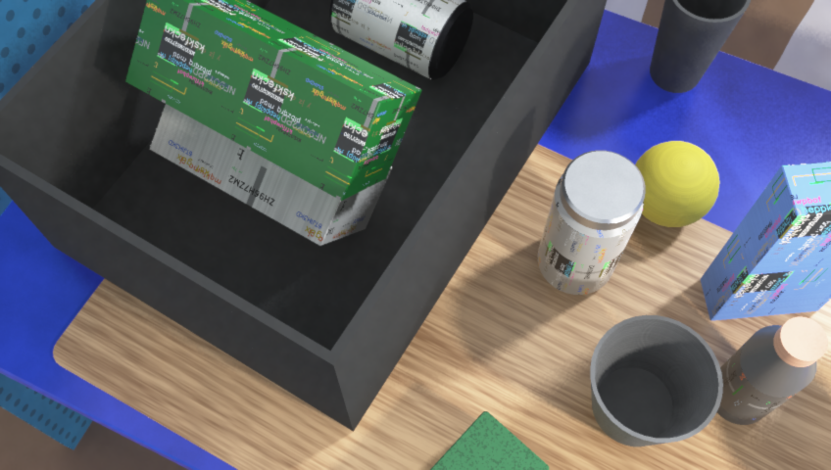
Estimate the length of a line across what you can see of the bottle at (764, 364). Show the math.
Real span ≈ 4.6 cm
Endpoints: (744, 344), (794, 394)
Span in the image = √((794 − 744)² + (394 − 344)²) = 71 px
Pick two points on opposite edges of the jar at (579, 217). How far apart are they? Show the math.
Real span ≈ 6.0 cm
Endpoints: (551, 204), (627, 240)
Span in the image = √((627 − 551)² + (240 − 204)²) = 84 px
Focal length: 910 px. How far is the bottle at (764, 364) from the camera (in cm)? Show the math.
Depth = focal length × real span ÷ span in the image = 910 × 4.6 ÷ 71 = 59.0 cm
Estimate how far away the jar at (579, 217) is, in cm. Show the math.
Depth = focal length × real span ÷ span in the image = 910 × 6.0 ÷ 84 = 65.0 cm
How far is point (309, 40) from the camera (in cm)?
66.1
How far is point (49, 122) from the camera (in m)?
0.670
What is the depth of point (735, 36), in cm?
116.9
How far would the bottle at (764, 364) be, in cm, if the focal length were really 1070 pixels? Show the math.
Depth = focal length × real span ÷ span in the image = 1070 × 4.6 ÷ 71 = 69.3 cm
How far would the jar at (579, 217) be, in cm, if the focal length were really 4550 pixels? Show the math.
Depth = focal length × real span ÷ span in the image = 4550 × 6.0 ÷ 84 = 325.0 cm
